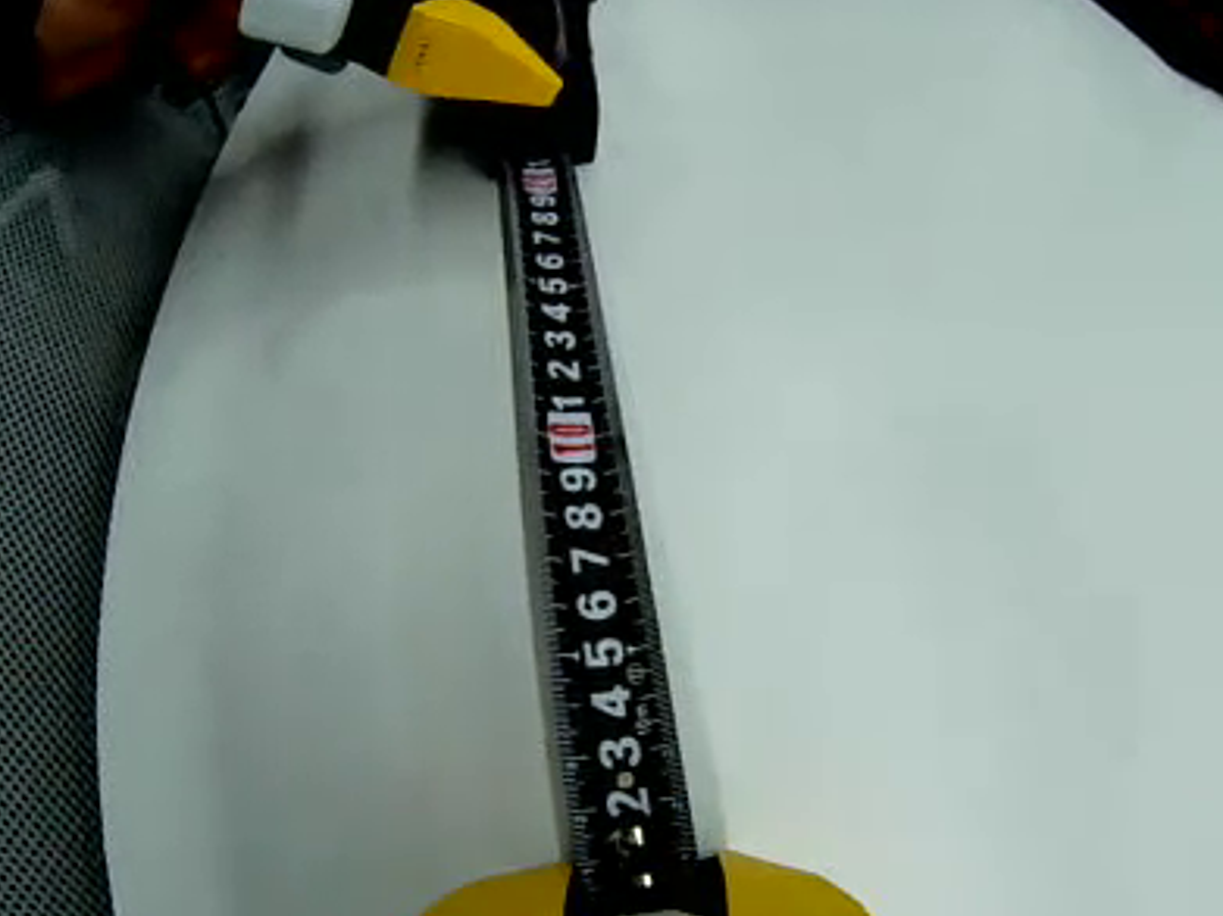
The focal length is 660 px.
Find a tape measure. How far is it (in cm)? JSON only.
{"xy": [608, 689], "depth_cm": 12.2}
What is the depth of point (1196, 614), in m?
0.130
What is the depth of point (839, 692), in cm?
13.3
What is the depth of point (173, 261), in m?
0.221
